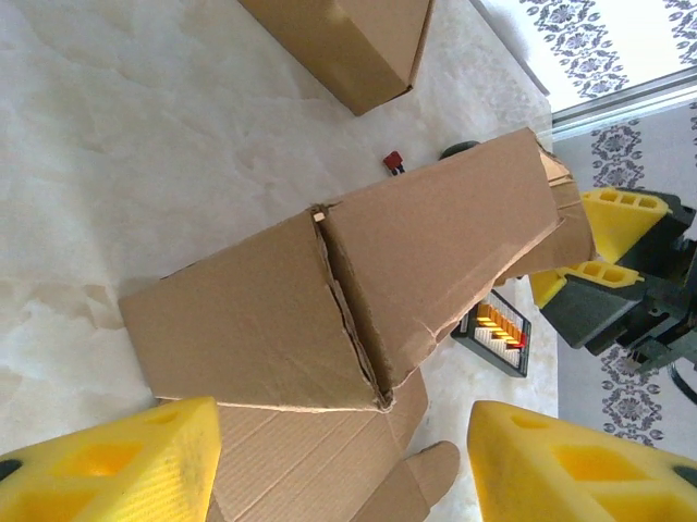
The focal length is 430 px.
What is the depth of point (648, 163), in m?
0.66
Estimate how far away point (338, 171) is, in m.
0.32
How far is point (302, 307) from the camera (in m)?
0.12
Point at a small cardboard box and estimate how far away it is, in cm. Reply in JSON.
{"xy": [291, 467], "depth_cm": 26.5}
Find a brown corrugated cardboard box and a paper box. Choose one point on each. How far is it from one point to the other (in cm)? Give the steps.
Brown corrugated cardboard box: at (362, 46), depth ≈ 28.7 cm
Paper box: at (316, 314), depth ≈ 11.5 cm
Offset across the image ≈ 16.2 cm
Depth offset = 28.7 − 11.5 = 17.2 cm
Straight-line distance = √(offset across the image² + depth offset²) = √(16.2² + 17.2²) = 23.6 cm
